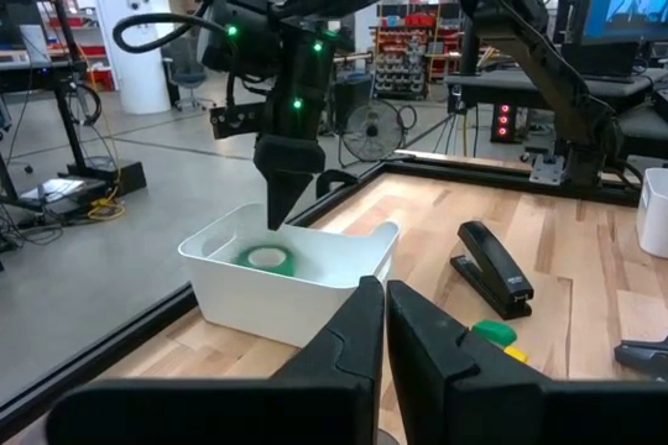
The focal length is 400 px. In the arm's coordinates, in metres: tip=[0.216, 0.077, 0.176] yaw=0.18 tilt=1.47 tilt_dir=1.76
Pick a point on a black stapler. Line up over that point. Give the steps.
Black stapler: pixel (485, 266)
Where the gripper would land: below the picture
Gap right in the picture ≈ 0.132 m
Gap up in the picture ≈ 0.283 m
Picture right, in the arm's axes = (cos(yaw), sin(yaw)) = (cos(0.18), sin(0.18)) = (0.984, 0.179)
Picture up, in the arm's axes = (-sin(yaw), cos(yaw)) = (-0.179, 0.984)
Move = gap right × picture right + gap up × picture up = 0.132 × (0.984, 0.179) + 0.283 × (-0.179, 0.984) = (0.079, 0.302) m
Goal = tip + move = (0.216, 0.077) + (0.079, 0.302) = (0.295, 0.379) m
Length of the move = √(0.079² + 0.302²) = 0.312 m
Lined up before the move (within 0.02 m)? 0.312 ≥ 0.02, so no
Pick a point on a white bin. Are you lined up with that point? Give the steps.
White bin: pixel (276, 307)
Where the gripper would land: below the picture
Gap right in the picture ≈ -0.080 m
Gap up in the picture ≈ 0.198 m
Picture right, in the arm's axes = (cos(yaw), sin(yaw)) = (cos(0.18), sin(0.18)) = (0.984, 0.179)
Picture up, in the arm's axes = (-sin(yaw), cos(yaw)) = (-0.179, 0.984)
Move = gap right × picture right + gap up × picture up = -0.080 × (0.984, 0.179) + 0.198 × (-0.179, 0.984) = (-0.114, 0.181) m
Goal = tip + move = (0.216, 0.077) + (-0.114, 0.181) = (0.102, 0.258) m
Length of the move = √((-0.114)² + 0.181²) = 0.214 m
Lined up (within 0.02 m)? 0.214 ≥ 0.02, so no
